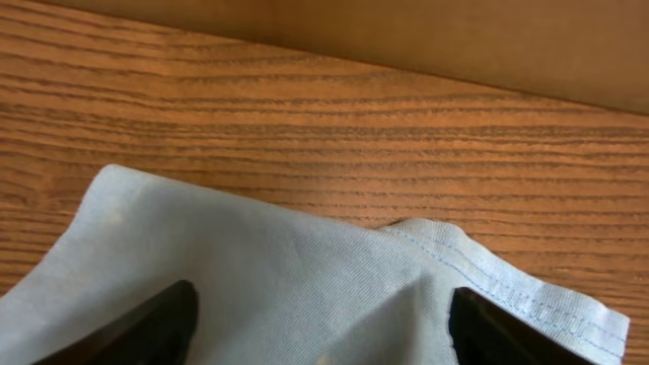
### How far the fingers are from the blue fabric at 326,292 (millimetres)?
Around 22 millimetres, I'd say.

